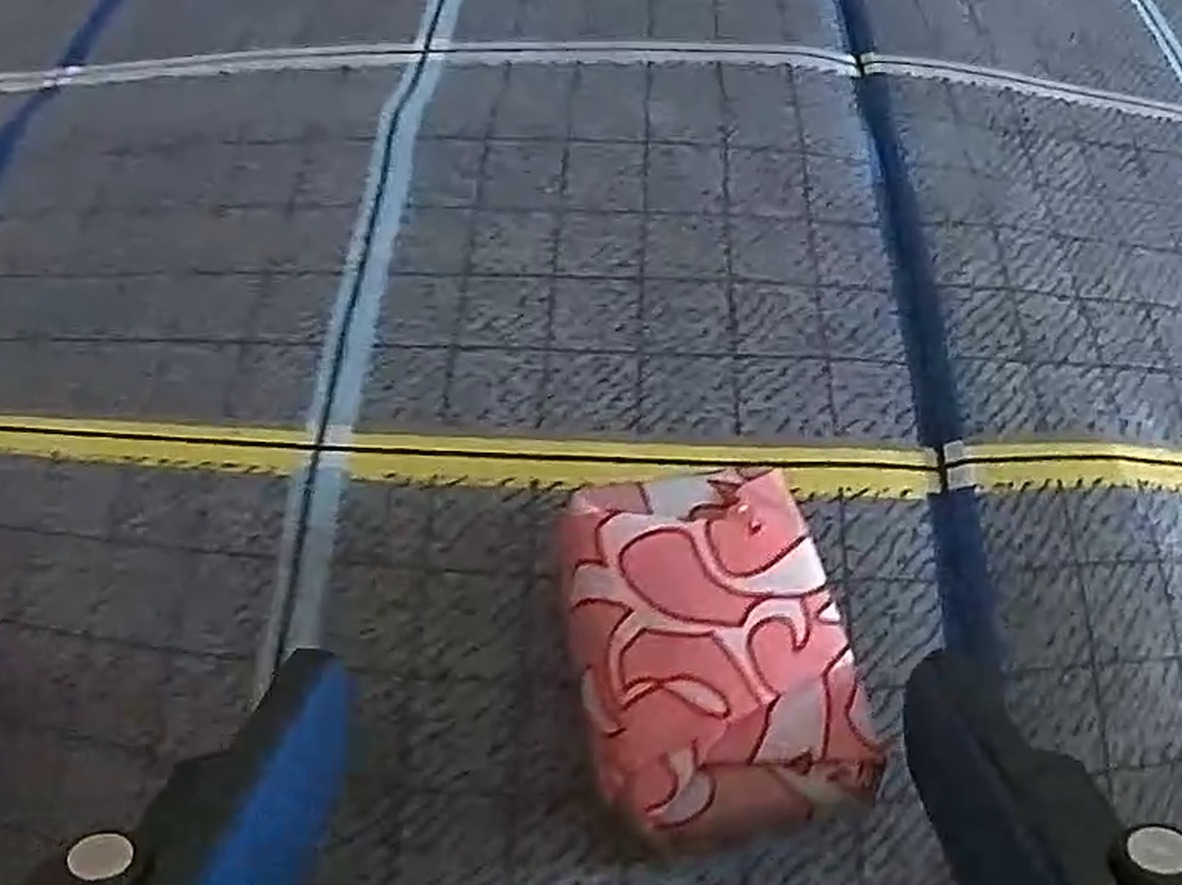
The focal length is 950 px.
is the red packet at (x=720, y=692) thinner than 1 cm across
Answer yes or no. No.
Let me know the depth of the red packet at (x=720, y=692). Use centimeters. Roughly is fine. That's 11 cm.
